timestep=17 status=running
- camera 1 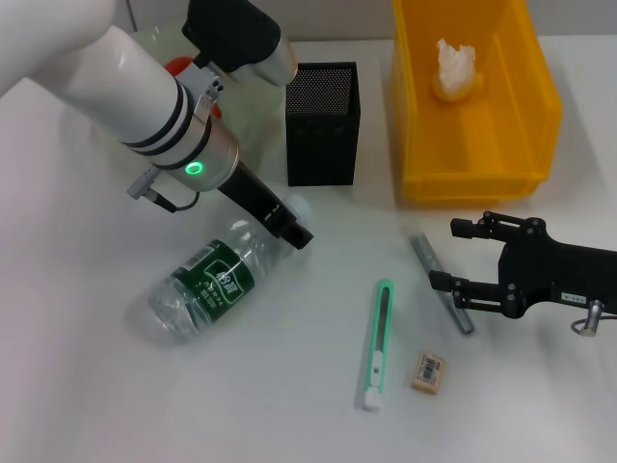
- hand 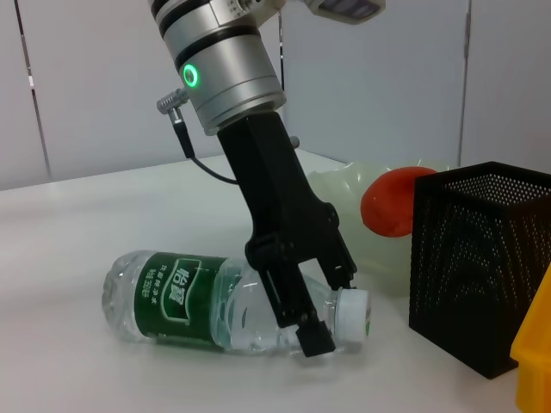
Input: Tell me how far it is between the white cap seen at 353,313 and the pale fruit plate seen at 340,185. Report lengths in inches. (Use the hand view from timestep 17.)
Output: 10.5 in
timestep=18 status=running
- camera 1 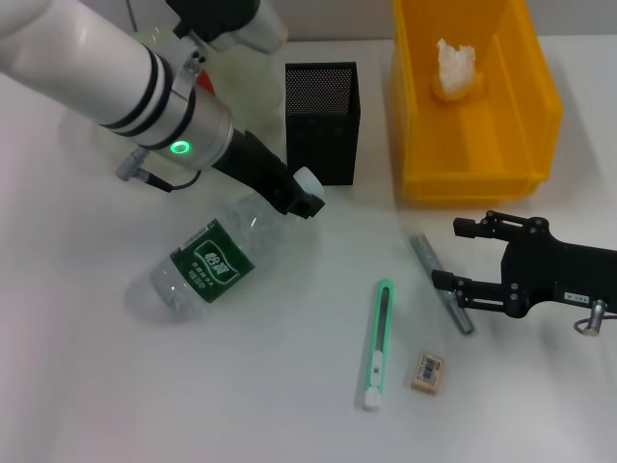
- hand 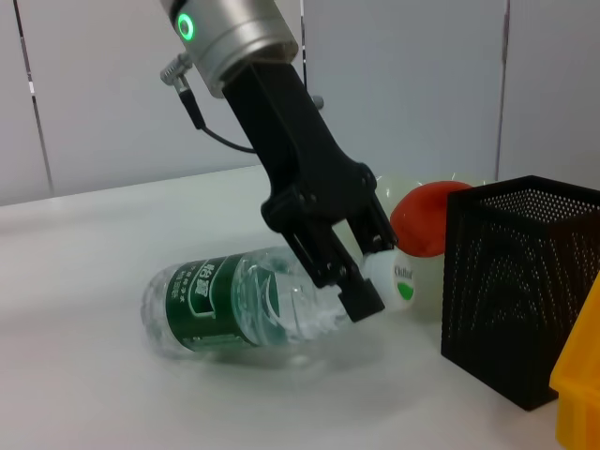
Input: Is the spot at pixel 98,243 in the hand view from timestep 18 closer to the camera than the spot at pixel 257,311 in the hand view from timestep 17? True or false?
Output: false
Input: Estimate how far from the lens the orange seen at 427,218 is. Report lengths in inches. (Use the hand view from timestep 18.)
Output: 19.4 in
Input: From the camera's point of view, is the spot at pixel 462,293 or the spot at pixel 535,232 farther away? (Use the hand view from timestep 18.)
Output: the spot at pixel 462,293
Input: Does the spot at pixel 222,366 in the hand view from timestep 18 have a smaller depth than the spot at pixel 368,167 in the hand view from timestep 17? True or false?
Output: true
